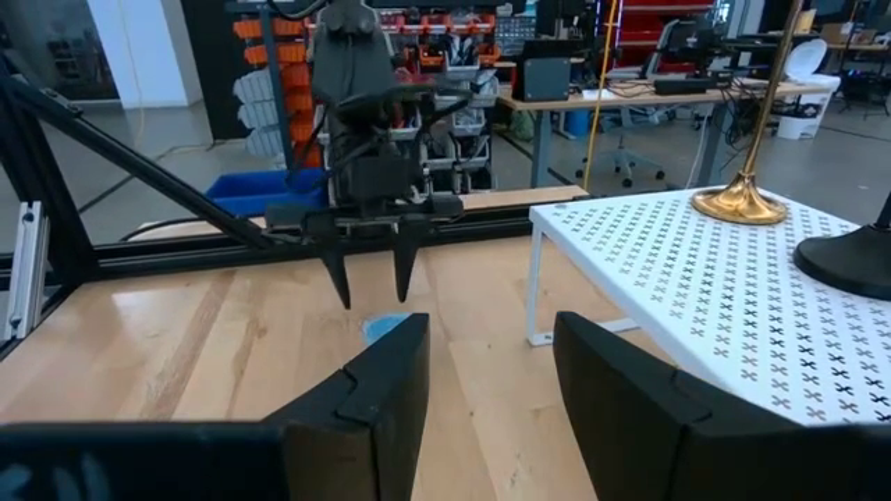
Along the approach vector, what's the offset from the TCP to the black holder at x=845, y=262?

Counting only the direction the gripper points, the black holder at x=845, y=262 is ahead of the jaw tips by 14.5 cm.

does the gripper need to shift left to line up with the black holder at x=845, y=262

No

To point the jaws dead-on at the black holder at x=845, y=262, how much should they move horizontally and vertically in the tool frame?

The in-plane displacement from the gripper axis to the black holder at x=845, y=262 amounts to 22.1 cm to the right and 4.1 cm down.

